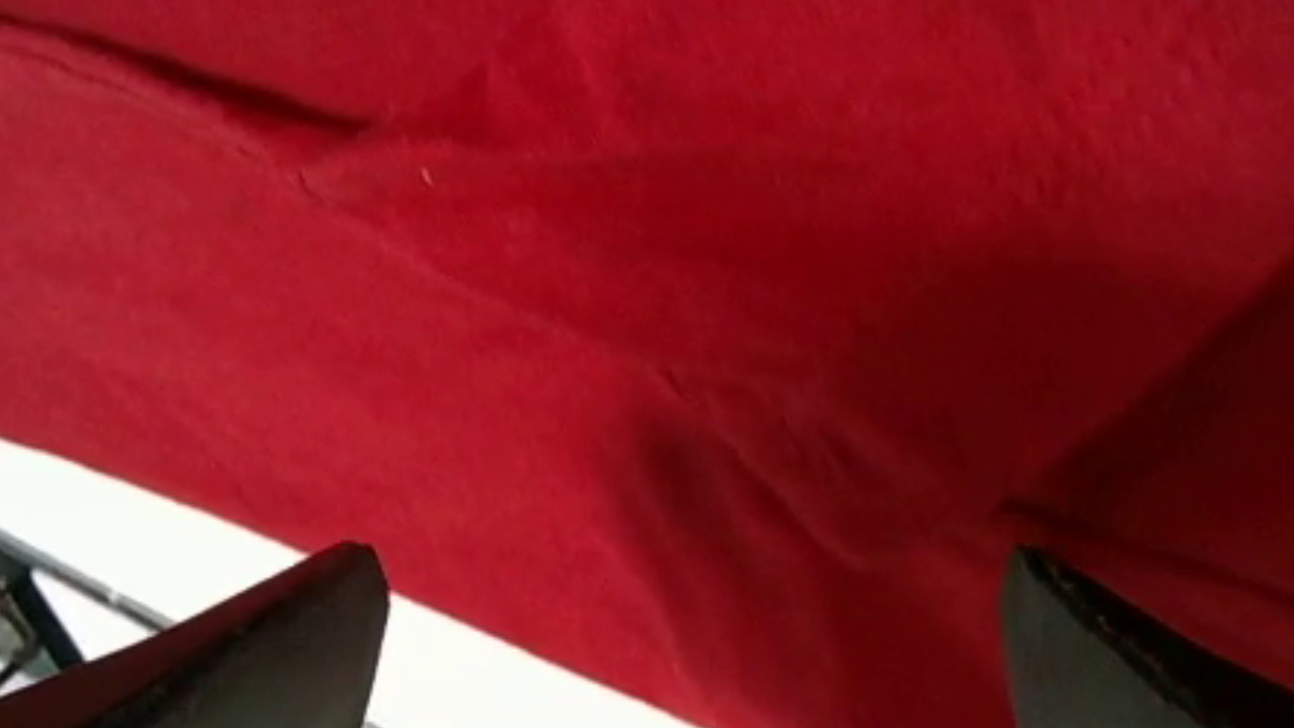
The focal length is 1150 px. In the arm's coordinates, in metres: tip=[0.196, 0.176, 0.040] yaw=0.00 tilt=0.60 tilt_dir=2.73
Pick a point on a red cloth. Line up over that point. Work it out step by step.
Red cloth: at (691, 183)
Spot straight below the gripper: (788, 471)
Offset right in the image ≈ -0.017 m
Offset up in the image ≈ 0.039 m
Image right, in the arm's axes = (cos(yaw), sin(yaw)) = (cos(0.00), sin(0.00)) = (1.000, 0.000)
Image up, in the arm's axes = (-sin(yaw), cos(yaw)) = (0.000, 1.000)
Move = offset right × image right + offset up × image up = -0.017 × (1.000, 0.000) + 0.039 × (0.000, 1.000) = (-0.017, 0.039) m
New position = tip + move = (0.196, 0.176) + (-0.017, 0.039) = (0.179, 0.215) m
Length of the move = √((-0.017)² + 0.039²) = 0.043 m
Lined up before moving (within 0.02 m)? 0.043 ≥ 0.02, so no
